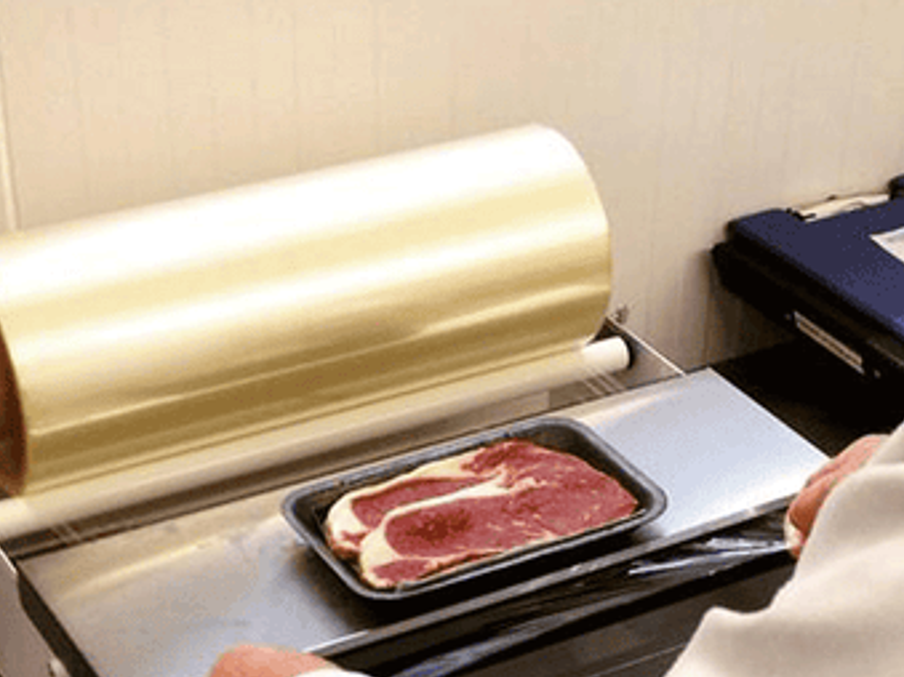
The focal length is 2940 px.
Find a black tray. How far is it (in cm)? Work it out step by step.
Pixel: (537, 433)
Opposite edges: (297, 531), (649, 478)
Size in pixels = √((649 - 297)² + (531 - 478)²) = 356 px
Physical size ≈ 21.0 cm
Distance from the camera = focal length · physical size / size in pixels = 2940 · 21.0 / 356 = 173.4 cm
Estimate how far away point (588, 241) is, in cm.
181.4
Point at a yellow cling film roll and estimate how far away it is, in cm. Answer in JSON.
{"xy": [270, 305], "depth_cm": 170.7}
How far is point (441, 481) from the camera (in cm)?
174.1
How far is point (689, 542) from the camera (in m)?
1.685
